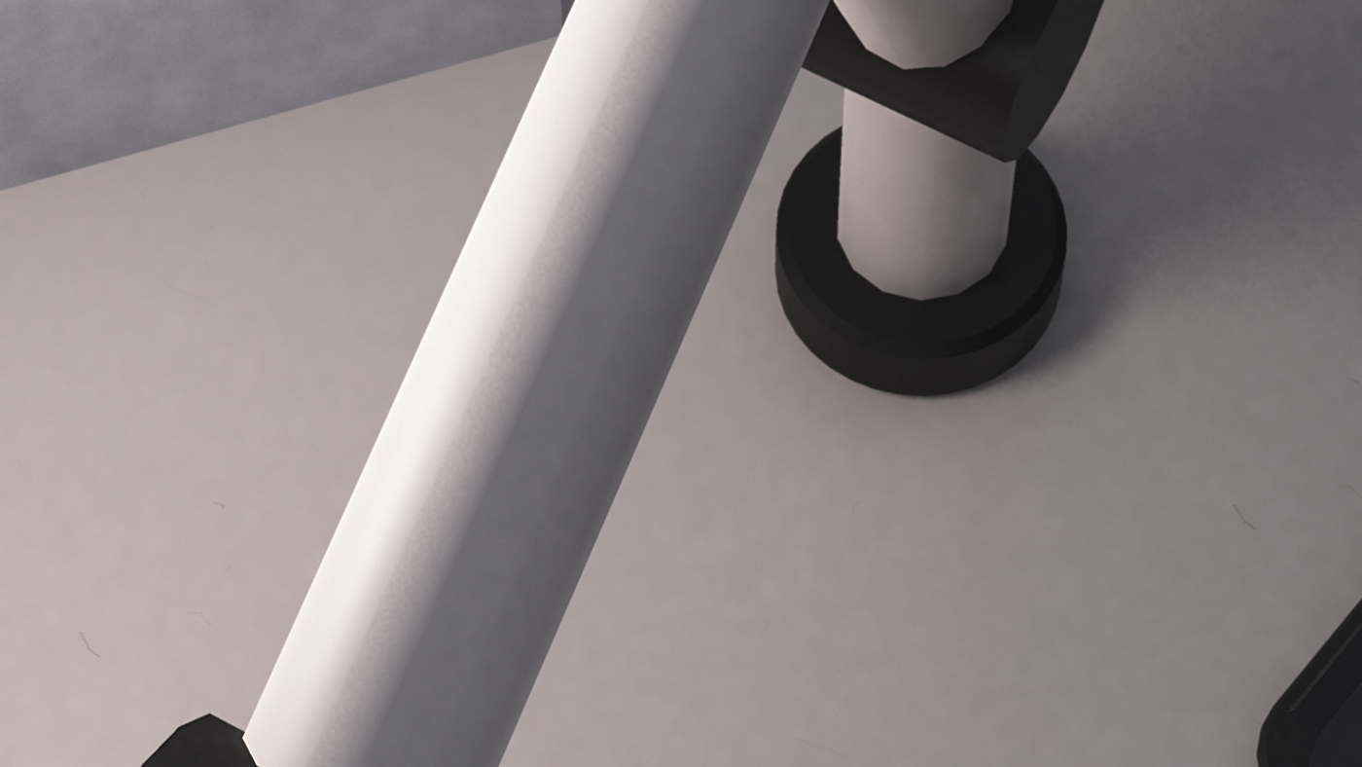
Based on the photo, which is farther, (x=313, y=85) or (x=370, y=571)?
(x=313, y=85)

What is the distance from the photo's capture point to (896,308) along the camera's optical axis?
1433mm

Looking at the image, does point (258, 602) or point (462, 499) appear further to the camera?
point (258, 602)

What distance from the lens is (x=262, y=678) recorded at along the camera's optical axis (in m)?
1.409

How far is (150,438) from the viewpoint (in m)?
1.451

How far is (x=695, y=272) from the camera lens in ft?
3.339

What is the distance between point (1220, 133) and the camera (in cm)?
150.5

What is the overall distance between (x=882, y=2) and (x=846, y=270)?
0.783ft

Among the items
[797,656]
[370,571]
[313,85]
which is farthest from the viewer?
[313,85]

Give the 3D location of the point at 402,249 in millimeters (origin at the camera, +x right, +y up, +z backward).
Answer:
(-98, 47, -1486)

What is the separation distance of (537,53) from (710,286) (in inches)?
4.54

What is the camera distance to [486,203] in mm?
1021

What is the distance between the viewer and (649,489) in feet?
4.727

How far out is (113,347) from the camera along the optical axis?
146.8 centimetres

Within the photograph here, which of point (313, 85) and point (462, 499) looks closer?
point (462, 499)

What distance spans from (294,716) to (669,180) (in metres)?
0.157

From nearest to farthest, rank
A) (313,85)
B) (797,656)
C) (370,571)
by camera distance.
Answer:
(370,571)
(797,656)
(313,85)

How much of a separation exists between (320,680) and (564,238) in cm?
12.0

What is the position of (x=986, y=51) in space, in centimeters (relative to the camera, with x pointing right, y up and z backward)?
(9.3, 10.1, -128.1)

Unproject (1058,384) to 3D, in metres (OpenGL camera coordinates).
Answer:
(0.131, -0.001, -1.458)

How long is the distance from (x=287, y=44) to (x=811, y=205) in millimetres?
193

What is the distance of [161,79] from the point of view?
1.469 meters

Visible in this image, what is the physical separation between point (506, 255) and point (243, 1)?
464 millimetres
